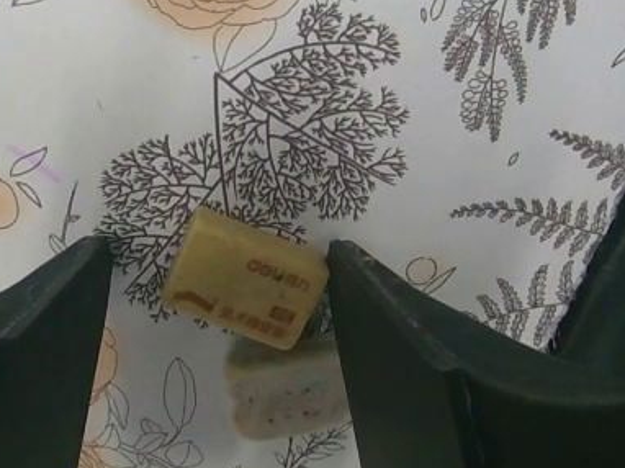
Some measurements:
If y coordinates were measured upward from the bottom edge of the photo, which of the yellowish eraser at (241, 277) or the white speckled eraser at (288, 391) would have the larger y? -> the yellowish eraser
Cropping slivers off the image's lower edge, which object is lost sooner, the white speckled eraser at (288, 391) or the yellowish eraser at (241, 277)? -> the white speckled eraser
